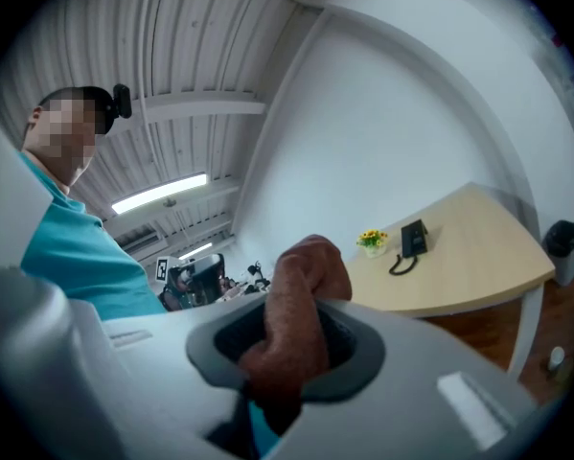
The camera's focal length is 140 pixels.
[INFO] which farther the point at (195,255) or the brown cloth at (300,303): The point at (195,255).
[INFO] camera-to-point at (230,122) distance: 1.66 m.
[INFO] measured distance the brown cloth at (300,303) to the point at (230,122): 2.36 m.
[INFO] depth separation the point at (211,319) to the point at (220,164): 2.25 m.
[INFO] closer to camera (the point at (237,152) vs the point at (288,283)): The point at (288,283).
